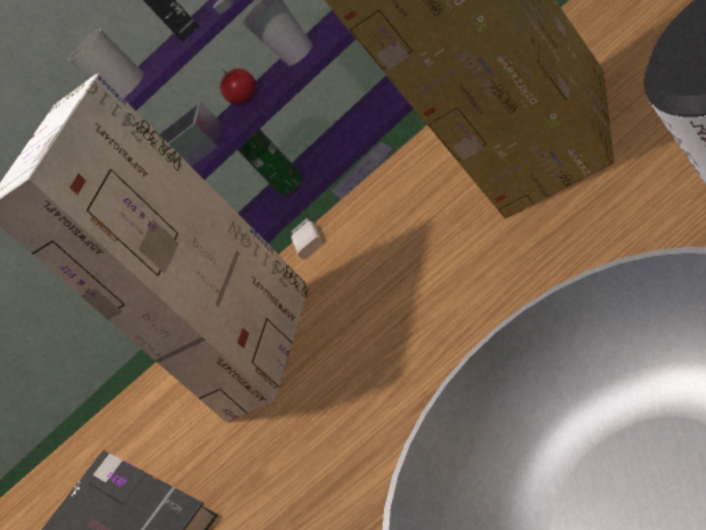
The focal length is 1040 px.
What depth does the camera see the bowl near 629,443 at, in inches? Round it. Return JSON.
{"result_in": 15}
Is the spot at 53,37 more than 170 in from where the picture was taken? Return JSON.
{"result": false}
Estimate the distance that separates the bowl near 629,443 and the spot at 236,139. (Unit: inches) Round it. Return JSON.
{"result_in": 53}
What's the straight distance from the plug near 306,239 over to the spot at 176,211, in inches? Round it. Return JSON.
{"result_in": 5}
